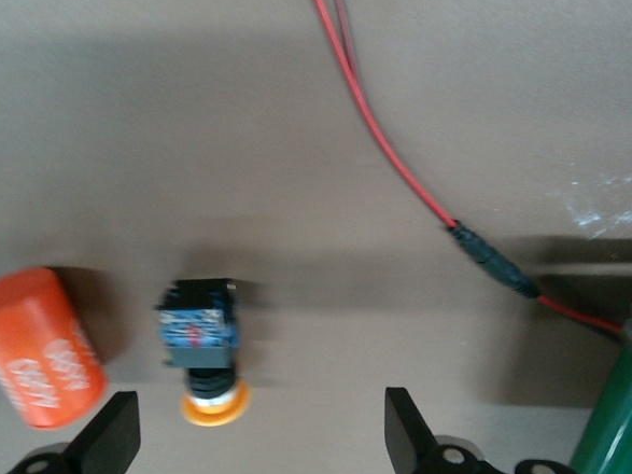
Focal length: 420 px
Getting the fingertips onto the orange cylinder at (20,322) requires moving 125 millimeters to the left, 17 millimeters up and 45 millimeters forward.
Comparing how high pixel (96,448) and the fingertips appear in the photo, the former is lower.
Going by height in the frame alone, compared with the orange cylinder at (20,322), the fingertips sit lower.
